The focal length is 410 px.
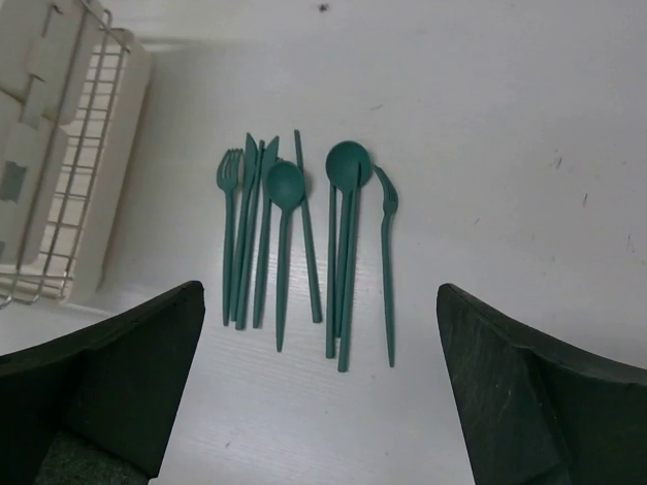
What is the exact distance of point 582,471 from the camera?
64 mm

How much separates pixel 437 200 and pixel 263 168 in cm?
17.1

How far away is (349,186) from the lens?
375 millimetres

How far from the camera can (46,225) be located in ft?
1.17

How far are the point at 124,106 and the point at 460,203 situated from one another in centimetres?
34.8

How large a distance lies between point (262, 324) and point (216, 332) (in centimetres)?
4.9

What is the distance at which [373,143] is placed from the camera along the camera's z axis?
1.245 ft

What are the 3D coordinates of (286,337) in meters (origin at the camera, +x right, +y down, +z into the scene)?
(-0.034, 0.087, 0.373)

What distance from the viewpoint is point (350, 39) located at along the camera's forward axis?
15.86 inches

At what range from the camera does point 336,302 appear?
36.3 cm

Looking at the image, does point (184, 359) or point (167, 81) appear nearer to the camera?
point (184, 359)

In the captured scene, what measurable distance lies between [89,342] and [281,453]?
316mm

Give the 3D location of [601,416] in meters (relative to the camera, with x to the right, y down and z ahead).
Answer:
(0.040, 0.025, 0.056)

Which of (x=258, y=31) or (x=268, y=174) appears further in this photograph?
(x=258, y=31)

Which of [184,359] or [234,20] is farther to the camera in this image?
[234,20]

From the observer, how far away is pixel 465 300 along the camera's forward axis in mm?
118

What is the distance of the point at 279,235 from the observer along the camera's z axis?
38.4 cm

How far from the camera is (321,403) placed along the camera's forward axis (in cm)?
35.6

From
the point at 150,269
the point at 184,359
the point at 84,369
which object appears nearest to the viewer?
the point at 84,369

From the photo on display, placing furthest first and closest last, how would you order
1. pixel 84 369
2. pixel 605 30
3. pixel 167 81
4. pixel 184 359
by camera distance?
pixel 167 81
pixel 605 30
pixel 184 359
pixel 84 369

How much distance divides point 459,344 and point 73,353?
0.326 feet

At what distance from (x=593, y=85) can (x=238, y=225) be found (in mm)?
341

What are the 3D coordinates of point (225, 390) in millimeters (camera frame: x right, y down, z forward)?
(-92, 139, 381)
